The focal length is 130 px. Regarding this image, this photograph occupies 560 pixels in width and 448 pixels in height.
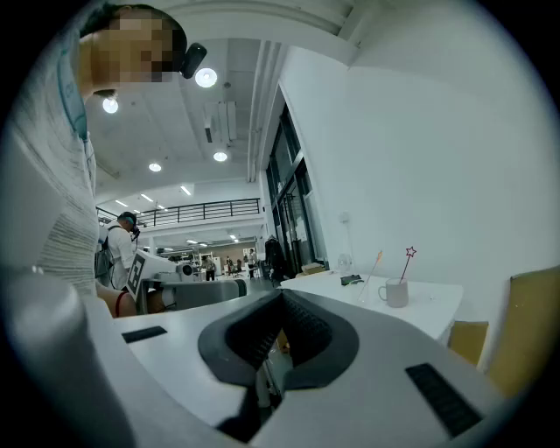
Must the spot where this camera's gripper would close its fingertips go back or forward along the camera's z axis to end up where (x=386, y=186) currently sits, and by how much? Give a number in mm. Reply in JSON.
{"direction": "forward", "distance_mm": 622}

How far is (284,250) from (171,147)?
18.471 ft

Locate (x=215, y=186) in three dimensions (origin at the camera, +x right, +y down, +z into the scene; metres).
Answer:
(-2.931, -1.658, 5.338)

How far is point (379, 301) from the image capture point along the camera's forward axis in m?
0.438

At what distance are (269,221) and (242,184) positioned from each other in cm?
231.0

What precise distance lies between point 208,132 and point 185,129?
1.046 meters

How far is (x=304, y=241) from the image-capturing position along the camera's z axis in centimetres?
277.0

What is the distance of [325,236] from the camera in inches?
58.45

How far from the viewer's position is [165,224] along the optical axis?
4.464 m

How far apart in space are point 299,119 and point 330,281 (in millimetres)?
2170

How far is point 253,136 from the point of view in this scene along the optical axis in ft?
12.714

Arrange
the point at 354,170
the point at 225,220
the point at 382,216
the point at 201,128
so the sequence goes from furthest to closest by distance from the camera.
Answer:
the point at 225,220
the point at 201,128
the point at 354,170
the point at 382,216

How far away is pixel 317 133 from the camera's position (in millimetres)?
1359

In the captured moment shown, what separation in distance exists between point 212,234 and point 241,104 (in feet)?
16.037

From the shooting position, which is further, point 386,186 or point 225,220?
point 225,220

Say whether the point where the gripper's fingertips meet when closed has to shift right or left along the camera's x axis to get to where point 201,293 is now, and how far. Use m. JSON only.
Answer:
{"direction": "left", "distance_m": 0.077}

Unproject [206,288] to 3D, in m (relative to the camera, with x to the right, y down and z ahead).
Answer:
(-0.080, 0.067, 0.119)

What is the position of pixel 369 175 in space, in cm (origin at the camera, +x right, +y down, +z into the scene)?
(64.4, -36.2, 84.0)

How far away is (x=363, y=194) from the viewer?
0.927 metres

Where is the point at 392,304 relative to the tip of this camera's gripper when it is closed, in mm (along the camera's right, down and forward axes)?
(408, 241, 247)

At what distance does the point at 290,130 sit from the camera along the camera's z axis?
300.7cm

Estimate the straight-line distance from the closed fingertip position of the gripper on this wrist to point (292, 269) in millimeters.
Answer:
3621

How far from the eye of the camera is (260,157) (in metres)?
4.707

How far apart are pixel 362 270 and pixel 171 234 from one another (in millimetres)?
6293

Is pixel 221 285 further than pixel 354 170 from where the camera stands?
No

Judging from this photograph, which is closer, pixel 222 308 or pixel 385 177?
pixel 222 308

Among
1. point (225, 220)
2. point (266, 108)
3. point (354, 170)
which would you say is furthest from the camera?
point (225, 220)
